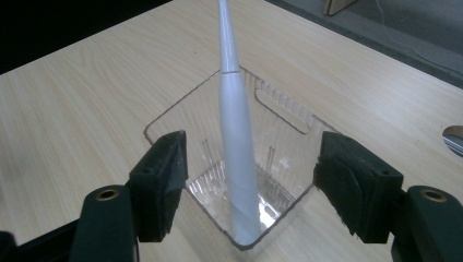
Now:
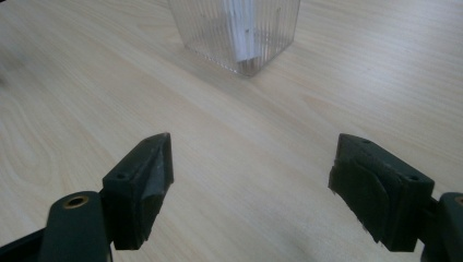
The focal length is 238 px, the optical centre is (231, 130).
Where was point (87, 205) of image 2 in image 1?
on the gripper
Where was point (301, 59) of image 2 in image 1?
[306, 244]
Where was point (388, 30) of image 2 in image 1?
hidden
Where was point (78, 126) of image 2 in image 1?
out of view
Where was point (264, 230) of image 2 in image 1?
out of view
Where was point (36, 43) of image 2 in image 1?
[38, 141]
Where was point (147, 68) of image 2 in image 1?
hidden
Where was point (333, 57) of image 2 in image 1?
[342, 249]
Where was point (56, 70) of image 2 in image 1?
[50, 192]
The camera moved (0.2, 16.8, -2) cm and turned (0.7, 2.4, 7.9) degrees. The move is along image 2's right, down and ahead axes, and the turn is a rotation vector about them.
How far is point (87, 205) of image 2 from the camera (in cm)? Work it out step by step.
In image 1: it moves with the camera, so can't triangulate
Estimated depth ≈ 6.2 cm
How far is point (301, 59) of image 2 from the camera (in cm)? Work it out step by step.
In image 1: (306, 244)
Lens distortion: small
Without the rotation = (306, 244) rotated by (-0.7, -2.4, -7.9) degrees = (311, 235)
Parallax in y = 235 - 59 = 176 px
Pixels from centre = 235 - 130 = 105 px
Depth = (focal length · move down - pixels from centre · move ahead) / parallax = (238 · 16.8 - 105 · (-2)) / 176 = (3998.4 - (-210)) / 176 = 4208.4 / 176 = 23.9 cm
